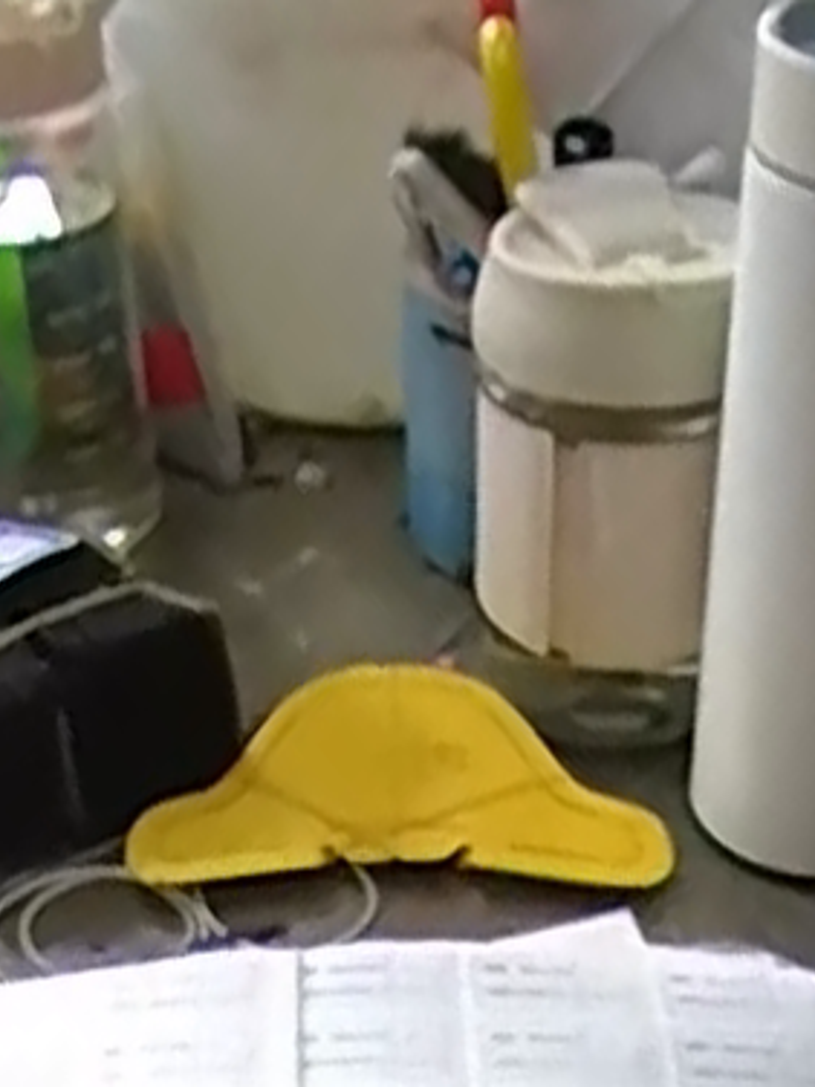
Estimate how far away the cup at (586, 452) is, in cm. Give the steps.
Endpoints: (616, 158), (564, 747)
Physical size ≈ 17.1 cm
Size in the image = √((616 - 564)² + (747 - 158)²) = 591 px
Focal length ≈ 1960 px
Distance from the camera = focal length × physical size / size in the image = 1960 × 17.1 / 591 = 56.7 cm
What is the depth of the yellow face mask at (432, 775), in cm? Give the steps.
Endpoints: (126, 834), (672, 838)
Physical size ≈ 15.8 cm
Size in the image = √((672 - 126)² + (838 - 834)²) = 546 px
Distance from the camera = focal length × physical size / size in the image = 1960 × 15.8 / 546 = 56.7 cm
